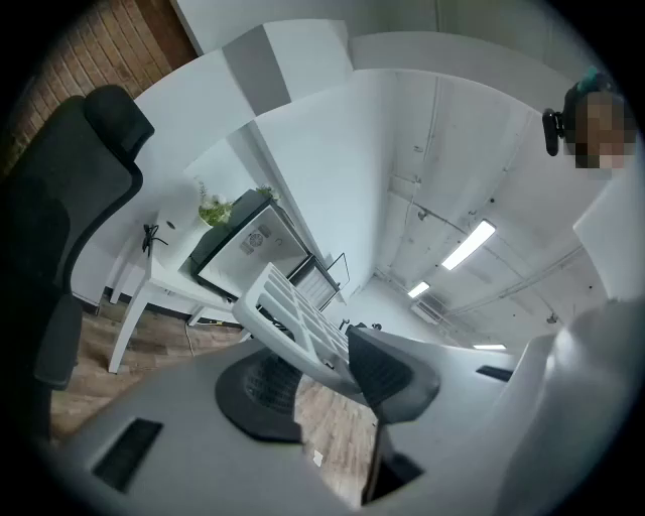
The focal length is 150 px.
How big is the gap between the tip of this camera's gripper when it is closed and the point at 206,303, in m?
0.65

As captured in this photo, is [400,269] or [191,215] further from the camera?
[400,269]

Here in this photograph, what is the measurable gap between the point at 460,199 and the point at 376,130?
4.758ft

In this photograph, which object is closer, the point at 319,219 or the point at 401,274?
the point at 319,219

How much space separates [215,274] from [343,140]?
133.0 centimetres

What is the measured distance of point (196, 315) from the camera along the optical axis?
1.08m

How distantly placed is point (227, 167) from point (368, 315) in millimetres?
5030

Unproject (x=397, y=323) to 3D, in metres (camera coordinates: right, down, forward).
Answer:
(2.327, 2.102, 4.246)

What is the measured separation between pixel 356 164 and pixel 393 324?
459.9cm

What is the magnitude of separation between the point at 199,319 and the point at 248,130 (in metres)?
1.63

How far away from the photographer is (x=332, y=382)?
0.08 metres

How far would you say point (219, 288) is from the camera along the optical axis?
1.921 feet

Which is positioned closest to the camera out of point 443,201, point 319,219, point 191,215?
point 191,215

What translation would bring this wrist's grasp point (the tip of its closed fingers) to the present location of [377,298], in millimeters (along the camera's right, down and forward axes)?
(1811, 1388, 4714)

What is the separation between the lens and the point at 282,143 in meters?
0.79

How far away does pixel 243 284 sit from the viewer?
33.67 inches

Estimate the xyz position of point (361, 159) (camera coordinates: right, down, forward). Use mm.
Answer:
(392, -988, 1382)

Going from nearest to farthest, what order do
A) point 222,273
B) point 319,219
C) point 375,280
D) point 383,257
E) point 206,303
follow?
point 206,303 → point 222,273 → point 319,219 → point 383,257 → point 375,280

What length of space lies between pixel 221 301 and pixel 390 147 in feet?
7.52

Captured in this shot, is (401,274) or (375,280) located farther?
(375,280)

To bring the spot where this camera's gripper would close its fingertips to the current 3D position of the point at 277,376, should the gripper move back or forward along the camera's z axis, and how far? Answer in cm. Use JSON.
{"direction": "back", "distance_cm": 3.4}

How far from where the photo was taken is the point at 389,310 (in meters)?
4.51

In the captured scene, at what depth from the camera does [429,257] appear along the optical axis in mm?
2879

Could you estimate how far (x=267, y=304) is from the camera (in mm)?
89

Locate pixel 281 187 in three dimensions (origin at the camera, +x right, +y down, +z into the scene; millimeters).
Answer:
(-320, -528, 1099)

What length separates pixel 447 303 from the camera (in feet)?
10.96

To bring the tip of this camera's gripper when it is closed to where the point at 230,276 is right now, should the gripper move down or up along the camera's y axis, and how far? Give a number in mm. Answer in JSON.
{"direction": "down", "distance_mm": 62}
